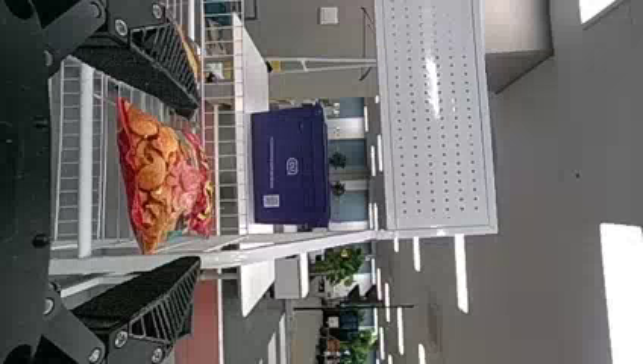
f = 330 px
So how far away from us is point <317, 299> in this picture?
660.1 centimetres

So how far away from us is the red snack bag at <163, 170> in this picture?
37.5 centimetres

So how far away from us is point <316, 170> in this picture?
142.9 centimetres

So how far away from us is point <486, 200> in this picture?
58.9 centimetres

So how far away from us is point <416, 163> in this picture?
58.9 centimetres

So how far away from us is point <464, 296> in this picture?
406.0 centimetres

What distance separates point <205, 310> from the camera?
201.9 centimetres

